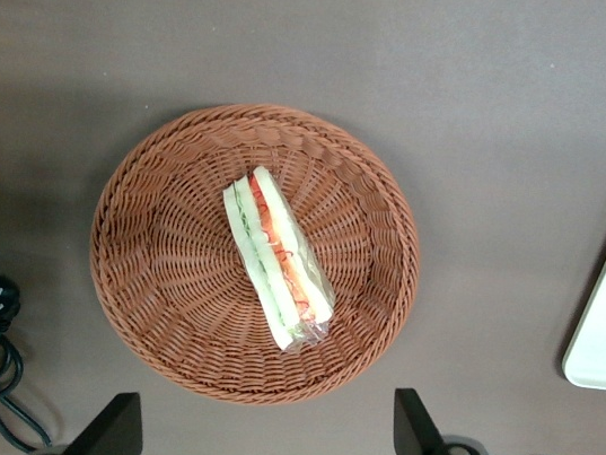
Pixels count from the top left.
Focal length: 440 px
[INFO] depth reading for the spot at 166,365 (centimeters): 43.0
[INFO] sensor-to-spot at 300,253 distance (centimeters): 35.5
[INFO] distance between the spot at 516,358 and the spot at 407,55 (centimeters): 35.9
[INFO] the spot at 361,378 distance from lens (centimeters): 49.9
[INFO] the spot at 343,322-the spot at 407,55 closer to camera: spot at 407,55
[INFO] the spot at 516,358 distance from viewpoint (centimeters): 49.2
